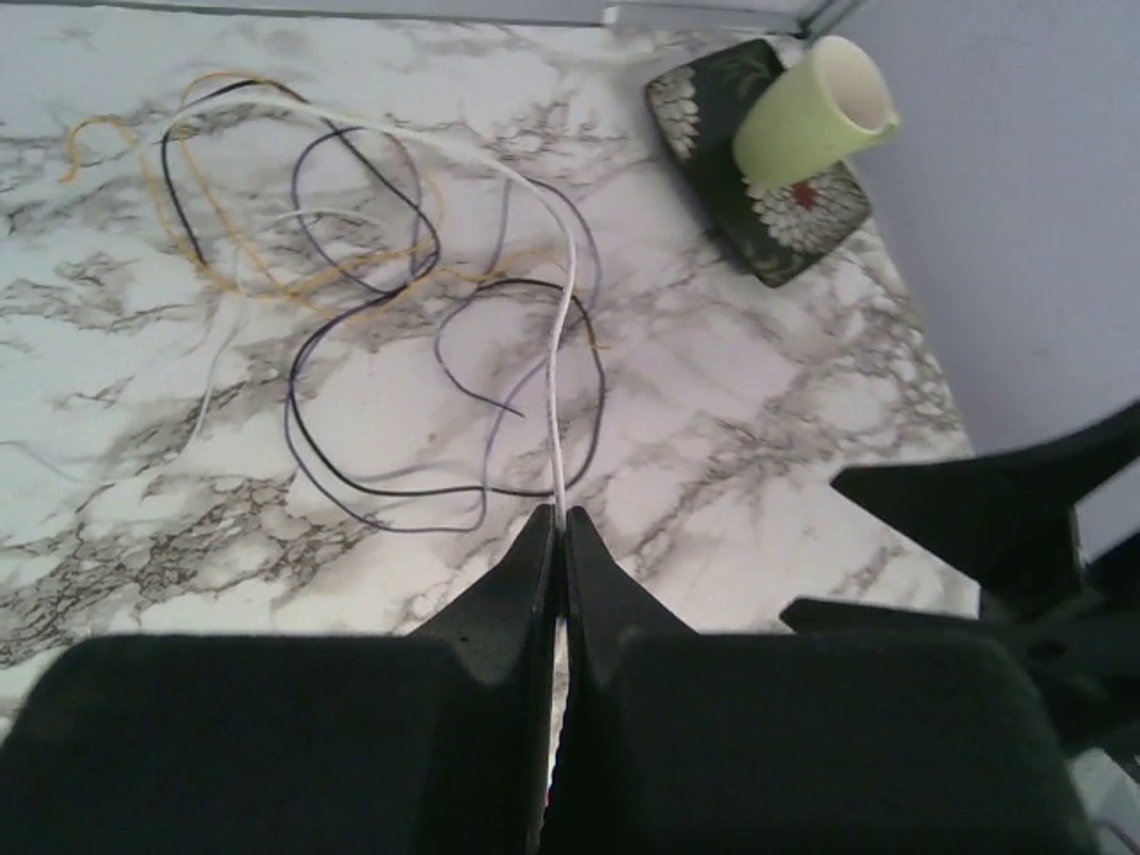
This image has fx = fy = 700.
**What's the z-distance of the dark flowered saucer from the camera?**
600mm

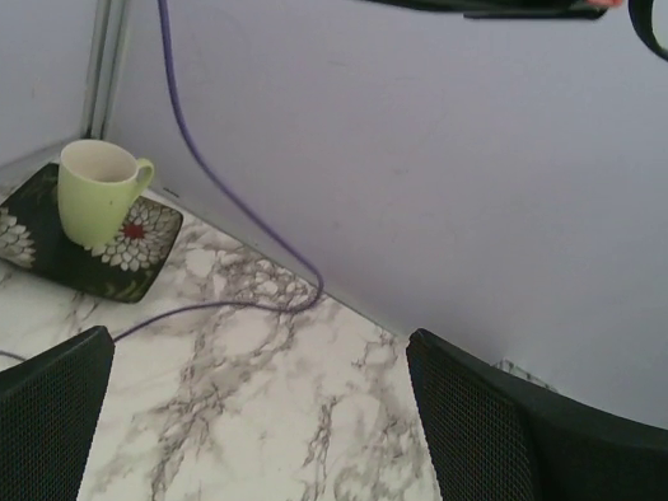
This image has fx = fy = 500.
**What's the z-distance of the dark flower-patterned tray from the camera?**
569mm

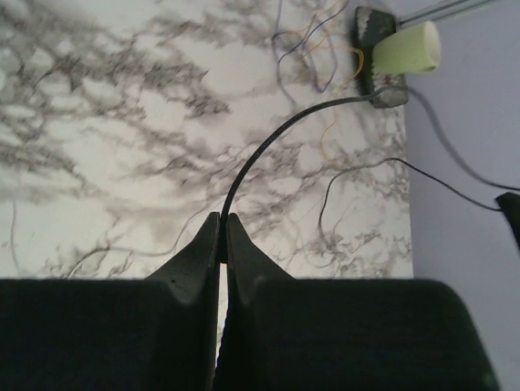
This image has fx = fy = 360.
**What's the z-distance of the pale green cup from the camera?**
648mm

